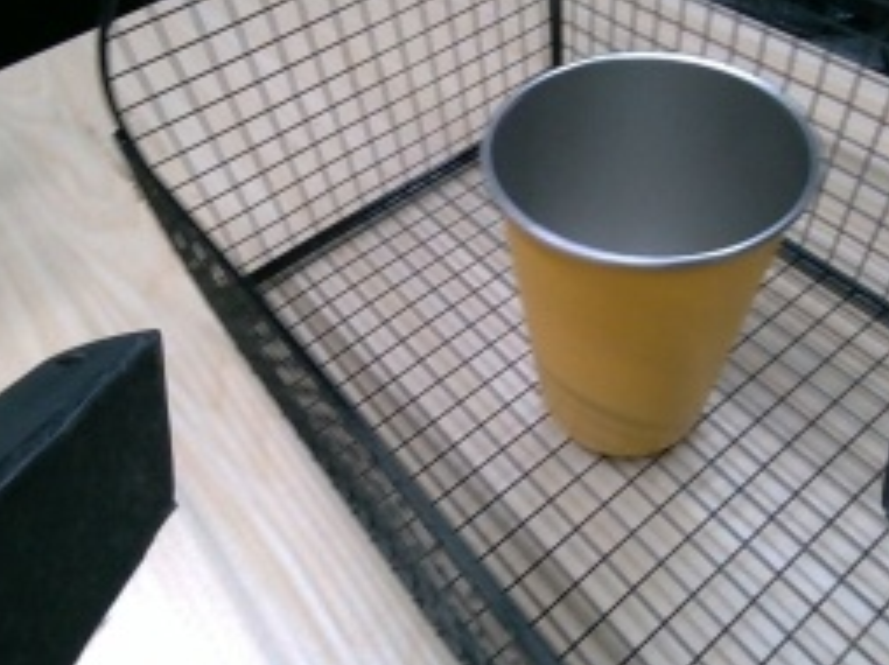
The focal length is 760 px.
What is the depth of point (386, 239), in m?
0.357
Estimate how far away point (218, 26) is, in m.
0.505
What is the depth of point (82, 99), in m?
0.468
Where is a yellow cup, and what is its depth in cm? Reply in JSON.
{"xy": [649, 152], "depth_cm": 24.6}
